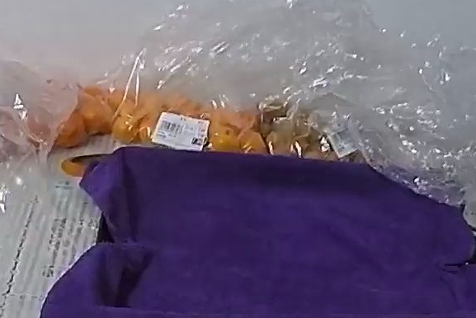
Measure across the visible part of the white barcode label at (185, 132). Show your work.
Physical span: about 5.7 cm
Edge pixels: (155, 126), (206, 137)
Span in pixels = sqrt((206 - 155)^2 + (137 - 126)^2) = 52 px
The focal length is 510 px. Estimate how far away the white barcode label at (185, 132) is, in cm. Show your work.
Distance = focal length * physical span / span in pixels = 510 * 5.7 / 52 = 55.9 cm
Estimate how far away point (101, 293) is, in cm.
34.2
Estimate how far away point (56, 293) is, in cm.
33.8
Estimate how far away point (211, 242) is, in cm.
43.8
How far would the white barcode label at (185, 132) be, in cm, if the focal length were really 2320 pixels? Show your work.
Distance = focal length * physical span / span in pixels = 2320 * 5.7 / 52 = 254.3 cm
